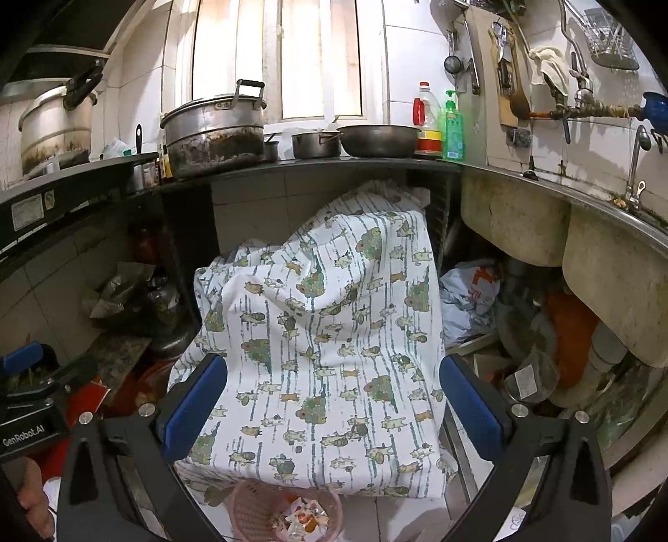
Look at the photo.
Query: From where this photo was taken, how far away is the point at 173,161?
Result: 18.0 inches.
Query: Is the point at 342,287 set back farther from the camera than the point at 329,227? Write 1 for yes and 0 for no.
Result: 0
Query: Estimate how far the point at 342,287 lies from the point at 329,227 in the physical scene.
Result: 6.8 inches.
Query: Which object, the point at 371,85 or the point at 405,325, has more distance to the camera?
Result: The point at 371,85.
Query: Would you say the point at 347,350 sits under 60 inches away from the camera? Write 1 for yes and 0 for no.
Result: 1
